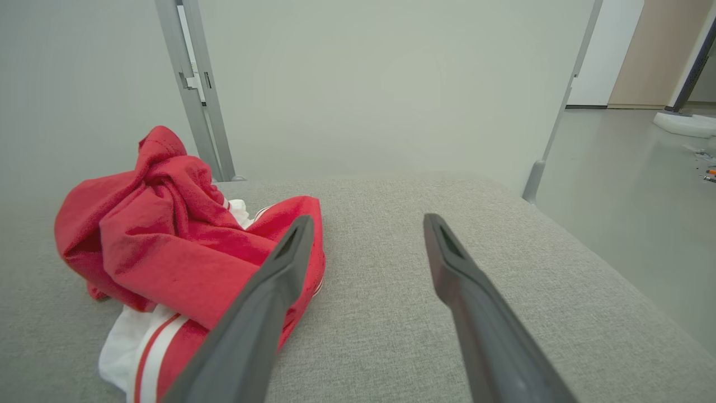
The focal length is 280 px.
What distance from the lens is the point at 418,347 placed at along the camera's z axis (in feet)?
0.676

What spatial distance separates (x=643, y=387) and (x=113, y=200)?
1.329 ft

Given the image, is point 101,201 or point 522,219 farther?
point 522,219

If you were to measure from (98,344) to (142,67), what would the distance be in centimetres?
63.7

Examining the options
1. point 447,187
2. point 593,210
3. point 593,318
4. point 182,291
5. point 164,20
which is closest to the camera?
point 182,291

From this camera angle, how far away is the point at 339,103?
0.706m

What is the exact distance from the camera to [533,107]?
2.618 ft

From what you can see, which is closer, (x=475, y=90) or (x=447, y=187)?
(x=447, y=187)

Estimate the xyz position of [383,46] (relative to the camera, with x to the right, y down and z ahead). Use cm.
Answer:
(6.4, -37.2, 65.7)

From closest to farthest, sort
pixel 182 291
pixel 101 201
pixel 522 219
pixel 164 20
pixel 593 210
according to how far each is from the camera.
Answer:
pixel 182 291 → pixel 101 201 → pixel 522 219 → pixel 164 20 → pixel 593 210

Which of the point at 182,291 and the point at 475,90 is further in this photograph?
the point at 475,90

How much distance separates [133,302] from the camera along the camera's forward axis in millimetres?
209

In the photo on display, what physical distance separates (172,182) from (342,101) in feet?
1.830

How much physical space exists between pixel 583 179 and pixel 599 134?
0.932m

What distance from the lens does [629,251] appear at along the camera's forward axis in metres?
1.022

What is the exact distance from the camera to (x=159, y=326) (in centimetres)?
17.1

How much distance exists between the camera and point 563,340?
0.215 meters

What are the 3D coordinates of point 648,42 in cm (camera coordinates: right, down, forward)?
(273.5, -149.8, 240.5)

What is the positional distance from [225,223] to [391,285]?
0.509 feet

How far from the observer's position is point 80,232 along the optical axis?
0.586 ft

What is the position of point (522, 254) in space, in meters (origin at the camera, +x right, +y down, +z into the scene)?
(0.182, 0.059, 0.300)

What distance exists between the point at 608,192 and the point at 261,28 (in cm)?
186.1

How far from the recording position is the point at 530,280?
0.877 feet
